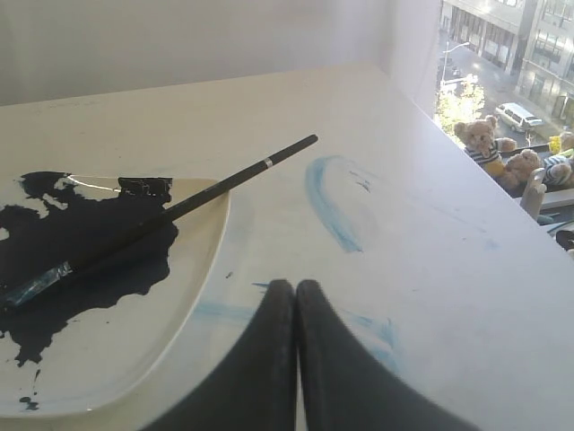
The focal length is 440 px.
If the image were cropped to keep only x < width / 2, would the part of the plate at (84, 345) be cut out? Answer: No.
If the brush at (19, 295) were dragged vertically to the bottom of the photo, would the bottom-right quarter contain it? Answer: No.
